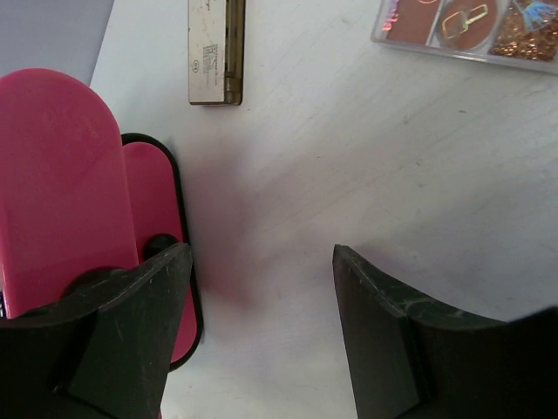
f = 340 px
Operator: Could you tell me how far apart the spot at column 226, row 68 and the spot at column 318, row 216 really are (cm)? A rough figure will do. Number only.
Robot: 11
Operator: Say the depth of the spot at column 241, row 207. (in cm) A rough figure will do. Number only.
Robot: 24
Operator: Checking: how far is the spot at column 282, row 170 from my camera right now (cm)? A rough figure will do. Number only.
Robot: 20
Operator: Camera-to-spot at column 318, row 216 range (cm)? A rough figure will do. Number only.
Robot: 19
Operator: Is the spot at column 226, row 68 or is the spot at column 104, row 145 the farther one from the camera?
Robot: spot at column 226, row 68
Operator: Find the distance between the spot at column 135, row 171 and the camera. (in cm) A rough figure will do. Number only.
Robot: 27
